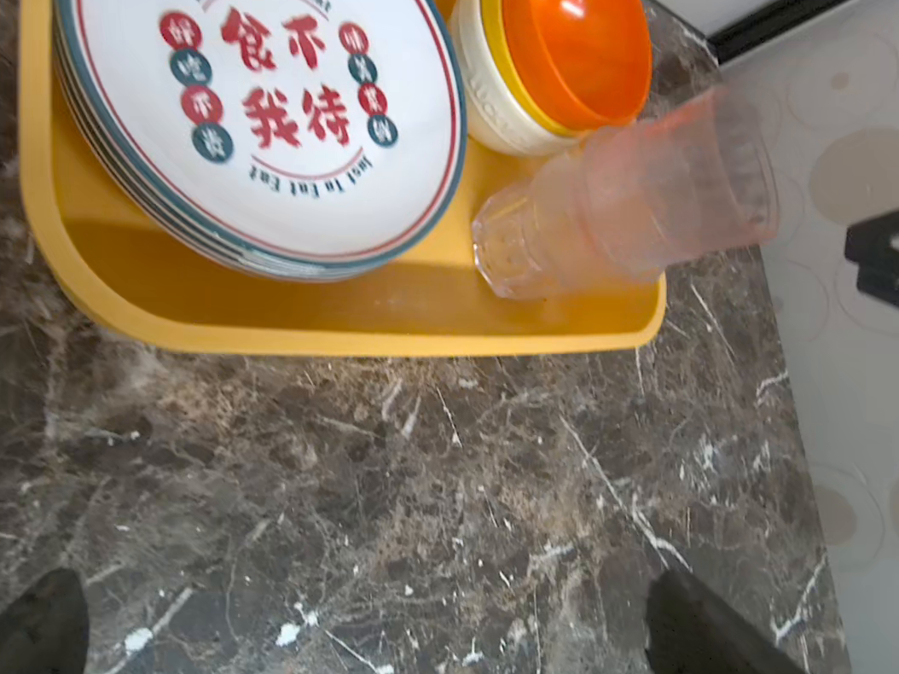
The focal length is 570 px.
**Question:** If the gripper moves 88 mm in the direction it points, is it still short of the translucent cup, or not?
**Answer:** Yes

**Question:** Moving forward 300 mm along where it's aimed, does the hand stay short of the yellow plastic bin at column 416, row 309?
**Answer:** No

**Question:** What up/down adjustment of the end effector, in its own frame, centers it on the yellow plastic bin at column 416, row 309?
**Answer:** It's 73 mm down in the gripper's frame.

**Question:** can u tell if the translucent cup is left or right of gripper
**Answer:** Right, that's it.

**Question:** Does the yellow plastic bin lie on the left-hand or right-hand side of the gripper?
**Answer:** Pretty sure it's right.

